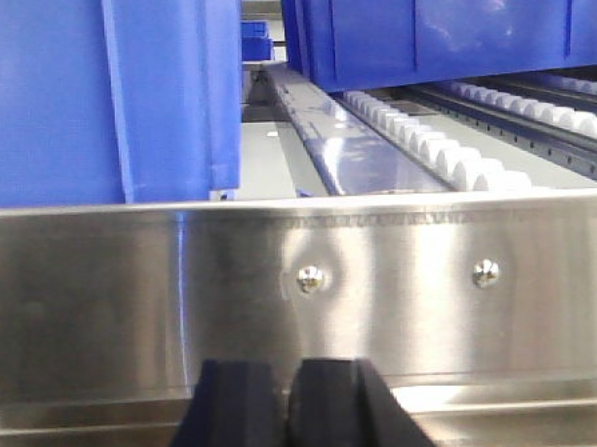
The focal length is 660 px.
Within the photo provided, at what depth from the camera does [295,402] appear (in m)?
0.099

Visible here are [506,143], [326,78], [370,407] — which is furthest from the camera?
[326,78]

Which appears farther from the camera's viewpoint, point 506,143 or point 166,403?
point 506,143

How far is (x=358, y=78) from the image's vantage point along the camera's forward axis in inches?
31.94

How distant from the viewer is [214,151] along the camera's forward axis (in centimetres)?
24.9

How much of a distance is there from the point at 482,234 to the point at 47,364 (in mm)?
153

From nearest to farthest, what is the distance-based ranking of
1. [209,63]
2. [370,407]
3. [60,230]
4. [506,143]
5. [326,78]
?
[370,407], [60,230], [209,63], [506,143], [326,78]

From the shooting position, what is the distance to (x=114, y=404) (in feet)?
0.753

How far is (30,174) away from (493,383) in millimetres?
177

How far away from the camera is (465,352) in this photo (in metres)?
0.236

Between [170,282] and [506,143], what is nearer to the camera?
[170,282]

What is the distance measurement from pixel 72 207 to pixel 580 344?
18.1 centimetres

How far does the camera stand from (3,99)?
210 millimetres

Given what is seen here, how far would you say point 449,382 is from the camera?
24.0cm

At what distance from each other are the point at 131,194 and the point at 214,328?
53 mm

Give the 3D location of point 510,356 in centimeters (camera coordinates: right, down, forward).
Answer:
(7.5, 4.8, 23.8)

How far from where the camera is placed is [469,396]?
0.813 ft

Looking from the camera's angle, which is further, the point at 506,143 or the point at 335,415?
the point at 506,143

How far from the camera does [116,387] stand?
0.226 m

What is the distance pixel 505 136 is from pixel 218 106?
0.453m

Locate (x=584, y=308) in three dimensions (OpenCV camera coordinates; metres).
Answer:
(0.099, 0.030, 0.234)

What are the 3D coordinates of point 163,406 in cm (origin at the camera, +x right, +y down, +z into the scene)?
(-4.8, 6.5, 23.3)
